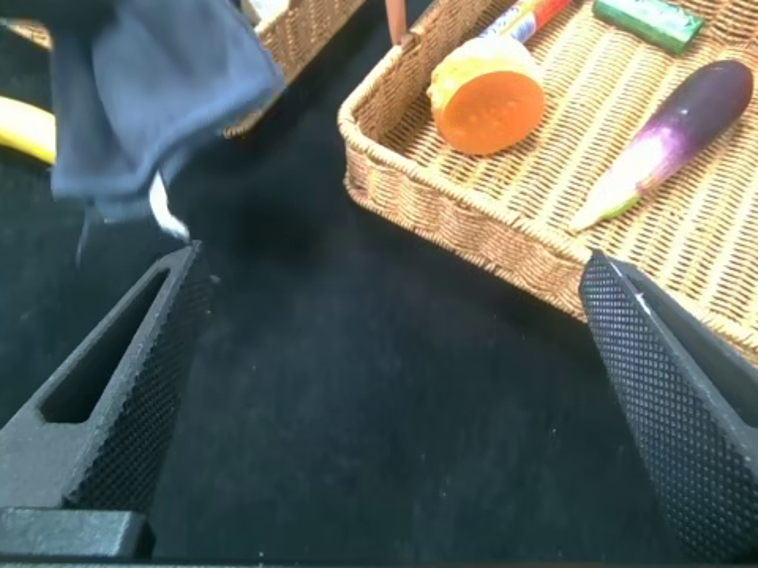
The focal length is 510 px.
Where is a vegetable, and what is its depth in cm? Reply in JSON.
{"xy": [705, 103], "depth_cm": 34.2}
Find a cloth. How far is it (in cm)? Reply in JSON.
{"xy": [165, 70], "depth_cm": 25.7}
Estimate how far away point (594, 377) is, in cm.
31.7
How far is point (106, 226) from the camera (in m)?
0.382
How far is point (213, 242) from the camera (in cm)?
37.2
